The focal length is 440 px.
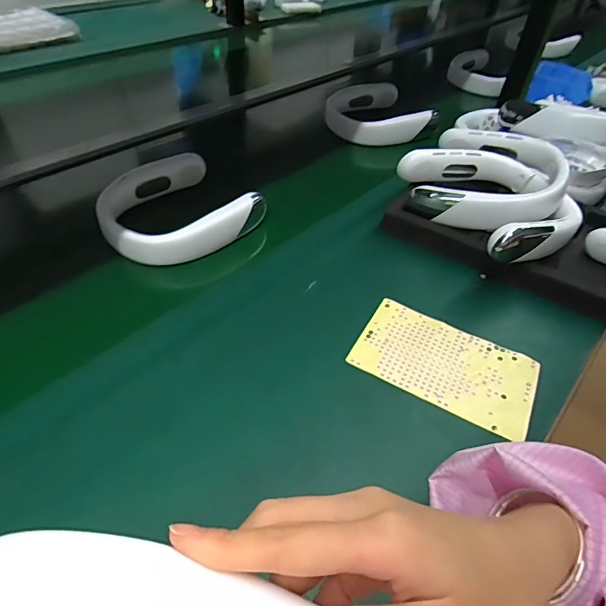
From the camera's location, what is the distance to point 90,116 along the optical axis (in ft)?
5.133

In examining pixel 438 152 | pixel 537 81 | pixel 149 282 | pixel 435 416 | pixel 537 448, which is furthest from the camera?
pixel 537 81

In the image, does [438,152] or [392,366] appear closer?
[392,366]

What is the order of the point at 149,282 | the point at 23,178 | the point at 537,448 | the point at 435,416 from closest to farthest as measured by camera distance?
1. the point at 537,448
2. the point at 435,416
3. the point at 149,282
4. the point at 23,178

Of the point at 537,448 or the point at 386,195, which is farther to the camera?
the point at 386,195

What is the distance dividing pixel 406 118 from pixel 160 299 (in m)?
0.610

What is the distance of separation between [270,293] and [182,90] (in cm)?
212.3

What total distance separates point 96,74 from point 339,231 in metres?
1.304

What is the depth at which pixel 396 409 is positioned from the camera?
0.427 m

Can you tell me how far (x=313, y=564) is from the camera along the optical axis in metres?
0.152

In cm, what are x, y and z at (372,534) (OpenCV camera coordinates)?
(2.5, 8.3, 15.6)

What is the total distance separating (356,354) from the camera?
1.579ft

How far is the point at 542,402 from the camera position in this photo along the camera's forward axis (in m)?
0.602

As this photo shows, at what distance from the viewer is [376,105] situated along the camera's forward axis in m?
0.977

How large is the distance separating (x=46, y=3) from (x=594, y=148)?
5.045 feet

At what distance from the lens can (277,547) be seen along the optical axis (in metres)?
0.154

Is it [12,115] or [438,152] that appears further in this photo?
[12,115]

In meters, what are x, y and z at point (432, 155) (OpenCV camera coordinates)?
(0.192, -0.219, 0.655)

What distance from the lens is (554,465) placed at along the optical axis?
32.0cm

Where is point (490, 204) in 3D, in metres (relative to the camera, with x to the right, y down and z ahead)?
(0.241, -0.127, 0.564)

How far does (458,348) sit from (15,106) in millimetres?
1575

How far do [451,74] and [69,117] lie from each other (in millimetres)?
1257

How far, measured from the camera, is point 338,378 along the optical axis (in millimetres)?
458
